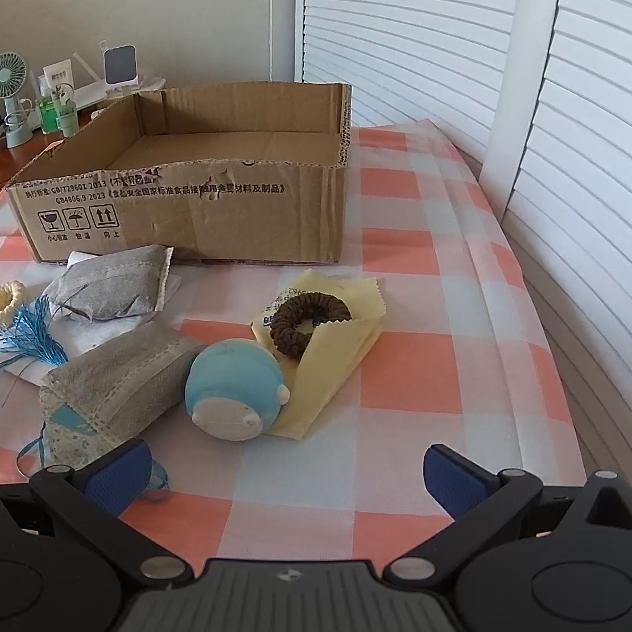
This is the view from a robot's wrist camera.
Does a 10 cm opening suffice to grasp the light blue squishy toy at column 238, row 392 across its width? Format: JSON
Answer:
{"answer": true}
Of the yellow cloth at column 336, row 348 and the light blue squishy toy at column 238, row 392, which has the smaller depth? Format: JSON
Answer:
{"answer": "light blue squishy toy"}
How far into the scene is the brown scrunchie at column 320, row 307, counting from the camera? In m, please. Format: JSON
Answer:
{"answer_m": 0.252}
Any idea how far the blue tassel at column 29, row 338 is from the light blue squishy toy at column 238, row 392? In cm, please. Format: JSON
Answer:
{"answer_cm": 16.9}
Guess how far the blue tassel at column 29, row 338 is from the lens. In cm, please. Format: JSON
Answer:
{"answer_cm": 24.9}
